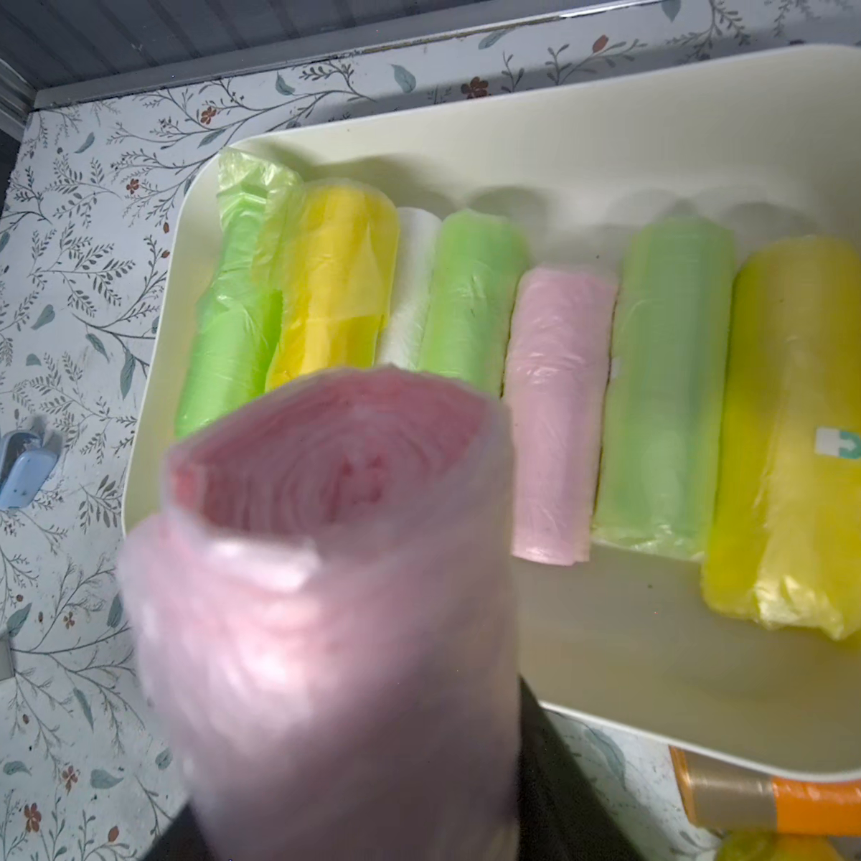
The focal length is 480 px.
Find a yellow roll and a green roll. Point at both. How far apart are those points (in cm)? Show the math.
Yellow roll: at (339, 249), depth ≈ 23.6 cm
Green roll: at (482, 246), depth ≈ 25.0 cm
Offset across the image ≈ 7.3 cm
Depth offset = 25.0 − 23.6 = 1.4 cm
Distance = √(offset across the image² + depth offset²) = √(7.3² + 1.4²) = 7.4 cm
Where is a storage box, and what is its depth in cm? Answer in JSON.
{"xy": [788, 141], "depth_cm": 22.2}
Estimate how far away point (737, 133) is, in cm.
22.6
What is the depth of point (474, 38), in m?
0.34
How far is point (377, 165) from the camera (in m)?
0.29
